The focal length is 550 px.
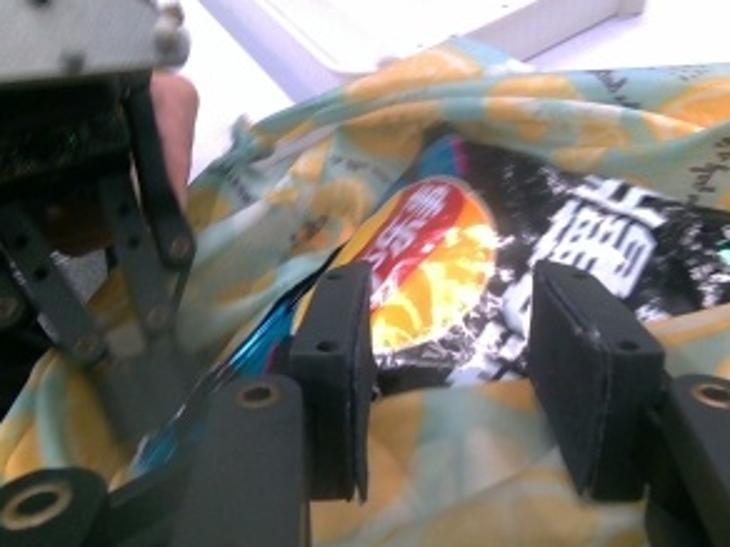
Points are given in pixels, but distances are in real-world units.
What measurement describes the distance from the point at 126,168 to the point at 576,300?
0.443ft

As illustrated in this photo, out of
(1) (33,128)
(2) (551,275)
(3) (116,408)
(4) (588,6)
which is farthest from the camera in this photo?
(4) (588,6)

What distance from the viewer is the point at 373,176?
0.654 feet

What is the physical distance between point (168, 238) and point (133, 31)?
0.068 metres

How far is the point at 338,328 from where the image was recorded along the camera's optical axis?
0.081m

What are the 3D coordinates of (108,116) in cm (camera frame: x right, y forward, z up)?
(-6.9, 15.2, 4.3)

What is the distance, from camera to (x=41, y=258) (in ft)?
0.504

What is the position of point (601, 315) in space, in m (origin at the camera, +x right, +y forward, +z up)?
(0.035, 0.077, -0.006)

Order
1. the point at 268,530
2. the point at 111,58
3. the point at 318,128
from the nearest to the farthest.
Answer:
the point at 268,530, the point at 111,58, the point at 318,128

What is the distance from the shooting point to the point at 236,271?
0.192 m

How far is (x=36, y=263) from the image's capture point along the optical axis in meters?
0.153

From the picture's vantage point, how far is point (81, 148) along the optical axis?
0.151 meters

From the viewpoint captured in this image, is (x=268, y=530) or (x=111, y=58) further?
(x=111, y=58)

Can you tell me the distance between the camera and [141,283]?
0.167 metres

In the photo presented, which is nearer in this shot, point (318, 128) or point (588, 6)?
point (318, 128)

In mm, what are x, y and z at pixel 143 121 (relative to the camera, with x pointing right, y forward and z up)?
(-64, 164, 45)

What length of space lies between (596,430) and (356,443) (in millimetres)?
33

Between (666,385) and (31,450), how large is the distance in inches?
6.20

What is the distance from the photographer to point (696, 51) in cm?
27.4

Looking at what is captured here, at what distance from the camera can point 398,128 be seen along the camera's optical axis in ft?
0.644

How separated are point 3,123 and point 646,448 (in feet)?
0.516

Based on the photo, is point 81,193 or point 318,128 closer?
point 81,193

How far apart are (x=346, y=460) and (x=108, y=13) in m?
0.103
